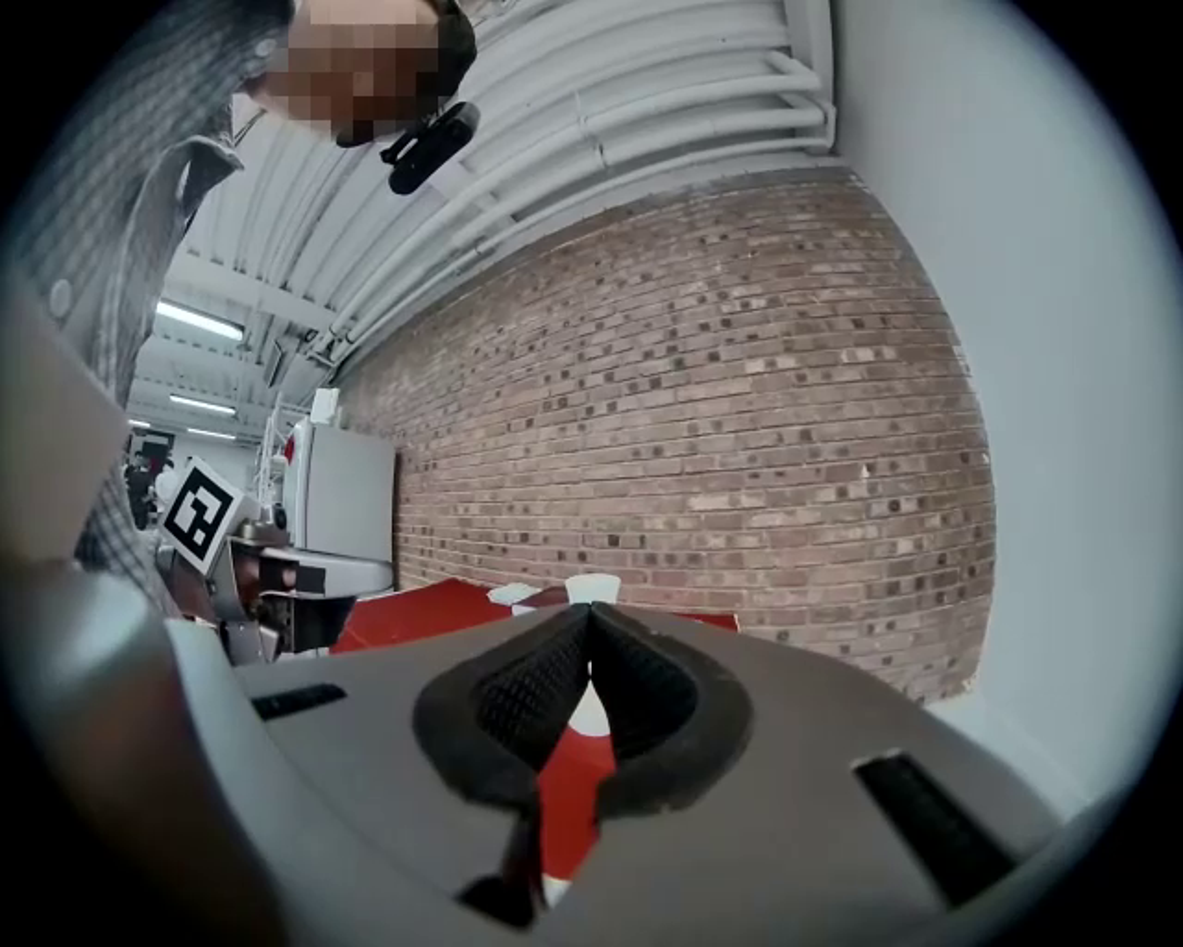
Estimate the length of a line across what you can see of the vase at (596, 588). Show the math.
True size ≈ 7.7 cm
Opposite edges: (566, 588), (620, 588)
Size in the image = 620 − 566 = 54 px
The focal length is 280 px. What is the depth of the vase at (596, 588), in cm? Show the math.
Distance = focal length × true size ÷ size in the image = 280 × 7.7 ÷ 54 = 39.9 cm
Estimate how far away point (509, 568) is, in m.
1.094
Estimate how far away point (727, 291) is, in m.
0.825
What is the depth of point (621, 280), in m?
1.010
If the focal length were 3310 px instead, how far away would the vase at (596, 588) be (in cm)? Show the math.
Distance = focal length × true size ÷ size in the image = 3310 × 7.7 ÷ 54 = 472.0 cm
